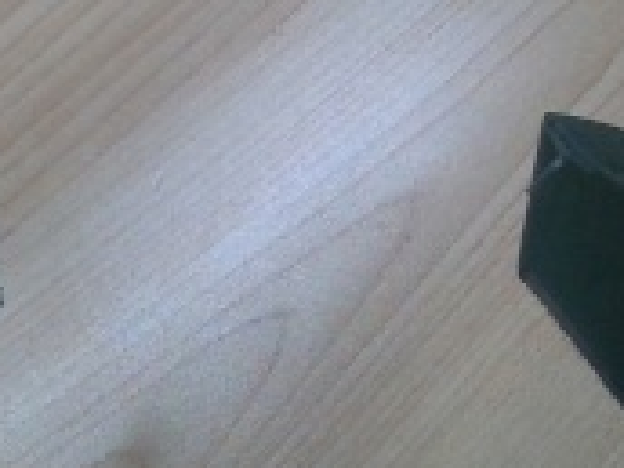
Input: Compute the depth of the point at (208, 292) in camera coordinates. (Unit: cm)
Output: Estimated at 16.6cm.
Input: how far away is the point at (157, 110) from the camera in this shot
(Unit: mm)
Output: The camera is 182mm from the point at (157, 110).
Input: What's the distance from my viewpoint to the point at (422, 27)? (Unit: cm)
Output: It's 19.8cm away.
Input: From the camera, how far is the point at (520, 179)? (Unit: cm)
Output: Its depth is about 18.3cm.
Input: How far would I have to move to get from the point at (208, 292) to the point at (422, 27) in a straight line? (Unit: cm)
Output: approx 8.7cm
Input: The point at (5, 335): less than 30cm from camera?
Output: yes
